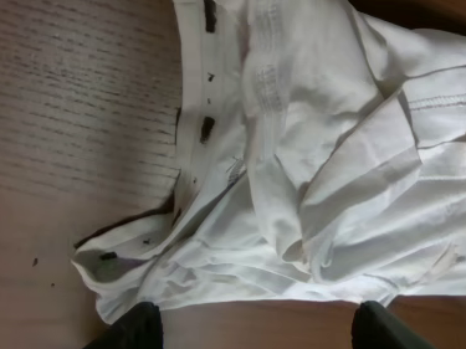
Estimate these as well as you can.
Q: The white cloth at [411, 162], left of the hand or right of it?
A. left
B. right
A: B. right
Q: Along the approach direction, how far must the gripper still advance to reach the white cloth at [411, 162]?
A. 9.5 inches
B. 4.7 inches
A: B. 4.7 inches
